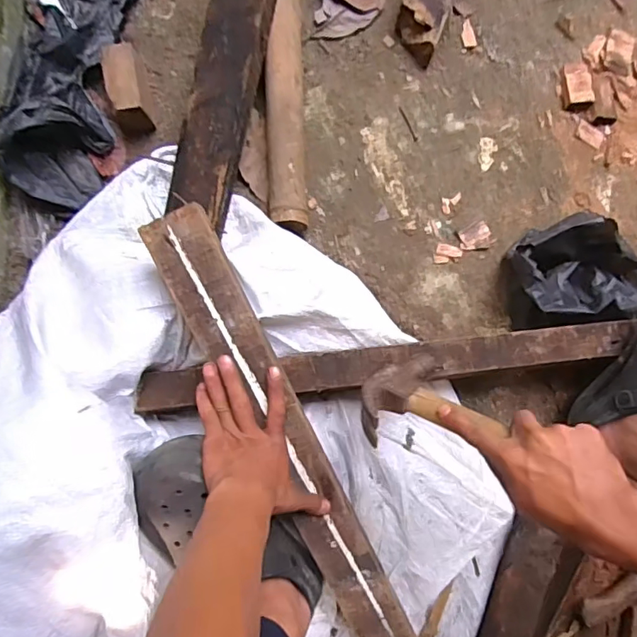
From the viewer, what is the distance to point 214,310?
51.6cm

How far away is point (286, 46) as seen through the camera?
2.112ft

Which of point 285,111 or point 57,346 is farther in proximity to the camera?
point 285,111

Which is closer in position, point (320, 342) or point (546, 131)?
point (320, 342)

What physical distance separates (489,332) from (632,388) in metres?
0.189

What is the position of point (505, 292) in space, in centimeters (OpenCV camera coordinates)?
(25.9, -3.3, 68.0)

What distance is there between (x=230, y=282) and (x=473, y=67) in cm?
46.4

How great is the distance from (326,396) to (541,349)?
265 mm

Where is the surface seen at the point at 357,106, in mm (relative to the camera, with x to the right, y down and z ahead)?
(54, -268, 697)

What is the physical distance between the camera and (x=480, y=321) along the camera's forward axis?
2.185 ft

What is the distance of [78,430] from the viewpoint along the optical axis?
1.495 feet

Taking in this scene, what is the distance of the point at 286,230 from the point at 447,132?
265 millimetres

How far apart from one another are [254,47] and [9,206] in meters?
0.331

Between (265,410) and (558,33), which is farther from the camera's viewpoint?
(558,33)

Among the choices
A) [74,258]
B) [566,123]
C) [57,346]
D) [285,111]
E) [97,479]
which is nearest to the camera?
[97,479]

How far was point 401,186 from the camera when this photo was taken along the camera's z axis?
687 mm

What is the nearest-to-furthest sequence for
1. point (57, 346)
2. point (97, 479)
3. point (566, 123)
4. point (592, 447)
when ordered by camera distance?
point (592, 447)
point (97, 479)
point (57, 346)
point (566, 123)

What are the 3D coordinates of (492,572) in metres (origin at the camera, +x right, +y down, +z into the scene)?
(0.229, 0.334, 0.597)

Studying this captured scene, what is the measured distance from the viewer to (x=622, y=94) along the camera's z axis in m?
0.717

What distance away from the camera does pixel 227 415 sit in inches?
20.11

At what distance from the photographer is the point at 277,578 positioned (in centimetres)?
49.1

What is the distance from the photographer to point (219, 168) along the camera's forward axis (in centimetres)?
59.0

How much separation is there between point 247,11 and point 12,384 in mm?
455
